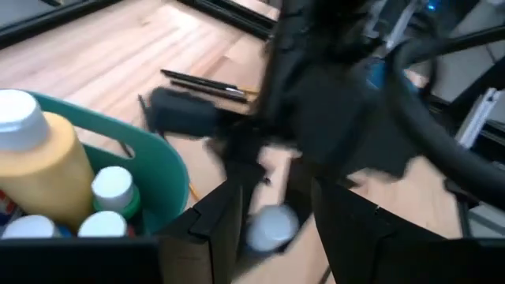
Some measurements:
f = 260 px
If the gripper needs to reach the white cap at x=24, y=123, does it go right or left from the camera's viewpoint? Answer: left
If the photo were rotated 180 degrees, which side would the white cap at x=24, y=123 end up on, right or left? Answer: right
Suppose the left side of the image were blacked out. Would the part of the teal bin at x=156, y=168 be hidden? Answer: yes
